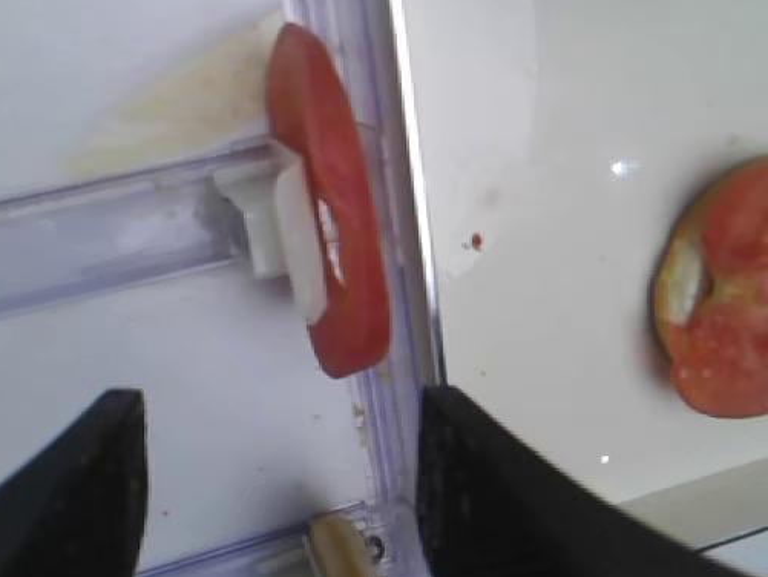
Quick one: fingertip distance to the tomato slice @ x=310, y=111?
9 centimeters
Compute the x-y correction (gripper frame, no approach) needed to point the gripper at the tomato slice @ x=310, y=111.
1 centimeter right / 4 centimeters up
